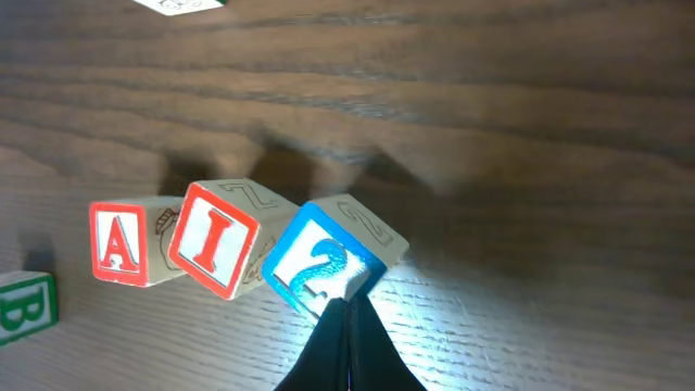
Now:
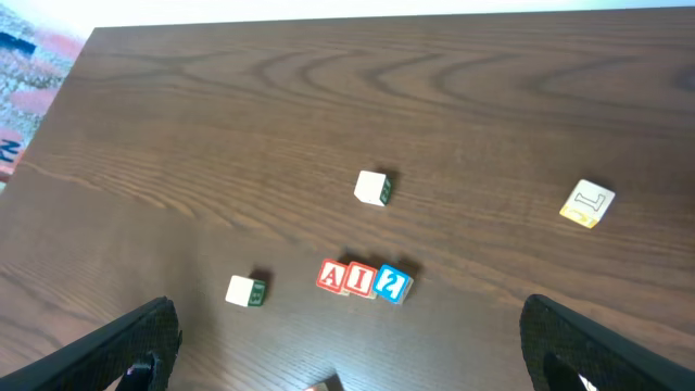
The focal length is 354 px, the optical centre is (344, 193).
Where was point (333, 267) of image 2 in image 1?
[115, 221]
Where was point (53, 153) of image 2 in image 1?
out of view
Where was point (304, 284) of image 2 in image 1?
hidden
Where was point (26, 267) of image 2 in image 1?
out of view
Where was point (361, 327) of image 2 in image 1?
[249, 337]
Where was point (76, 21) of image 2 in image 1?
out of view
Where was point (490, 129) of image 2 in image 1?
out of view
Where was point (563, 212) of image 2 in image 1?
out of view
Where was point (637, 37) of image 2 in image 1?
out of view
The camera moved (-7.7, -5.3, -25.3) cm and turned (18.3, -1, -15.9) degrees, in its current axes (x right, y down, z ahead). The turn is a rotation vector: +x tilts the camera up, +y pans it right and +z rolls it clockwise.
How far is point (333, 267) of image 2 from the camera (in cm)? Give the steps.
Same point in image 1: (115, 221)
Lens distortion: small
Without the rotation = (115, 221) rotated by (-18.3, 1, 15.9) degrees = (98, 271)
Parallax in x = 98 - 333 = -235 px
Pixels from centre = 98 - 344 = -246 px
Depth = (focal length × move right - pixels from centre × move ahead) / parallax = (354 × (-7.7) - (-246) × (-25.3)) / (-235) = (-2725.8 - 6223.8) / (-235) = -8949.6 / (-235) = 38.1 cm
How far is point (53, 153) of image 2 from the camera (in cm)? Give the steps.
Same point in image 1: out of view, so can't triangulate
Depth by eye ≈ 68.6 cm
